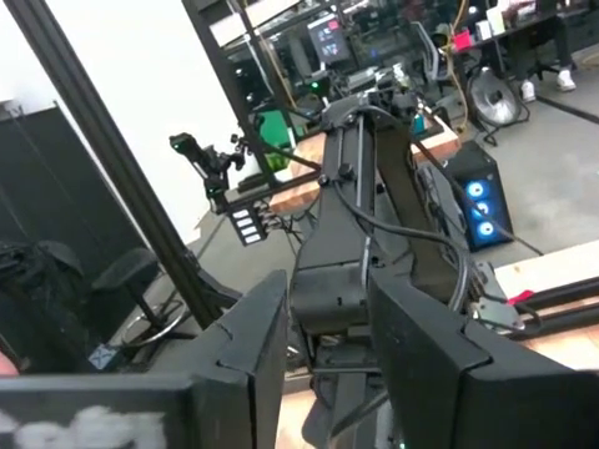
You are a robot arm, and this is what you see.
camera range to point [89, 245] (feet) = 10
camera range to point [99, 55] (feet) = 12
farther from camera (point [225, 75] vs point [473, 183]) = point [473, 183]
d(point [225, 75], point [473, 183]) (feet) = 4
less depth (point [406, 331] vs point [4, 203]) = point [406, 331]
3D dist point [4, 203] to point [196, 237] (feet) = 7
